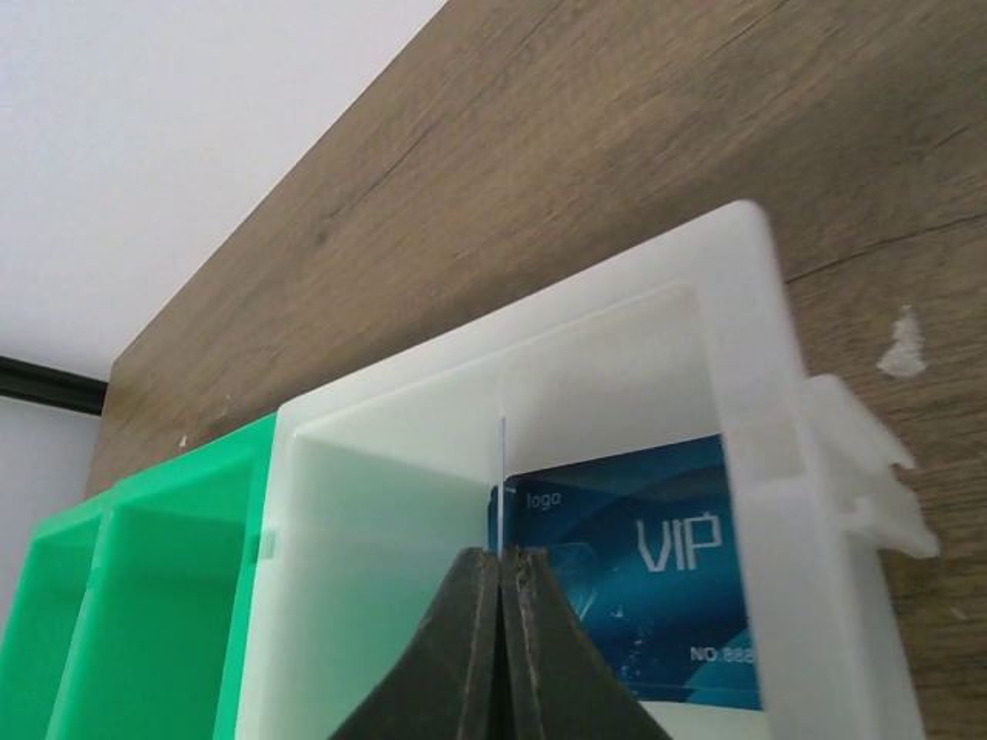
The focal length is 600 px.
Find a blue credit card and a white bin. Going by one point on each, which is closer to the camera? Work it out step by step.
Blue credit card: pixel (636, 524), depth: about 15.1 cm
White bin: pixel (546, 366), depth: about 11.7 cm
Depths: 11.7 < 15.1
Closer: white bin
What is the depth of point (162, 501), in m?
0.217
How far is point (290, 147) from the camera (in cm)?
41.3
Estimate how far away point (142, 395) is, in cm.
51.1
